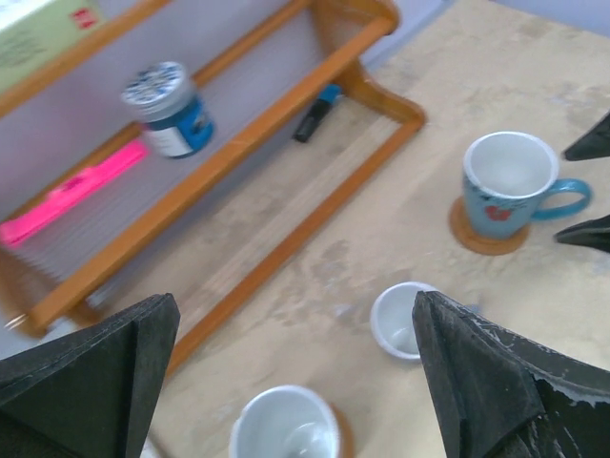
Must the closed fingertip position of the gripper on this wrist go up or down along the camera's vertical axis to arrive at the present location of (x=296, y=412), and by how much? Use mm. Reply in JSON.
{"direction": "down", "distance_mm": 131}

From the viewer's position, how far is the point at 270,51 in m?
0.533

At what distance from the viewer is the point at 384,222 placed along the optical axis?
1.662 ft

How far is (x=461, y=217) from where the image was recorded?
1.576 ft

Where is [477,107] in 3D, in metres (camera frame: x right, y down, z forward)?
(0.245, -0.172, 0.572)

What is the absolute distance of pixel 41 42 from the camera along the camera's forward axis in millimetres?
299

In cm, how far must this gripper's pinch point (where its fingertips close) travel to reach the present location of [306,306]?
33.0

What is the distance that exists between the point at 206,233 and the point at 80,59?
0.283m

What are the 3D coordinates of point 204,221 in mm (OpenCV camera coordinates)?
(-138, -10, 567)

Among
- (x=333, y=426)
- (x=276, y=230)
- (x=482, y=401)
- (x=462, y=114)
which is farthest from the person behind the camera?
(x=462, y=114)

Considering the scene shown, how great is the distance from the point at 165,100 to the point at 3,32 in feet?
0.395

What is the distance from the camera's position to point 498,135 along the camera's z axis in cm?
40.5

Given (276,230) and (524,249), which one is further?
(276,230)

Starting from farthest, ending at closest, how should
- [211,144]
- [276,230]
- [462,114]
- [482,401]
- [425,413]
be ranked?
[462,114]
[276,230]
[211,144]
[425,413]
[482,401]

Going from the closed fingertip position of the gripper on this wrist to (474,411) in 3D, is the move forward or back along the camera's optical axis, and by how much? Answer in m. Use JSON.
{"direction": "back", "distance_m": 0.052}

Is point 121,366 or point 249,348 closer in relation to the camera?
point 121,366

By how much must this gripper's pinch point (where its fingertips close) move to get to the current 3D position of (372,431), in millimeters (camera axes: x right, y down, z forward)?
(68, 169, 241)

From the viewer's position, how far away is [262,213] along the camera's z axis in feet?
1.818

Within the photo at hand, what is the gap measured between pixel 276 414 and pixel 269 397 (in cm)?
2.8

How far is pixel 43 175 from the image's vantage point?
1.428ft

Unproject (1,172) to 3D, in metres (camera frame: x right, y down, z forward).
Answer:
(-0.300, -0.056, 0.410)

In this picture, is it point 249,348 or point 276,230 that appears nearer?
point 249,348

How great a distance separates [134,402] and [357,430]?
32.9 cm

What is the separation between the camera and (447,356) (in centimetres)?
11.5

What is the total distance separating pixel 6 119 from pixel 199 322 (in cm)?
27.4

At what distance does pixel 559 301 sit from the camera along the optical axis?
0.413m

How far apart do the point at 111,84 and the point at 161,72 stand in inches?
3.36
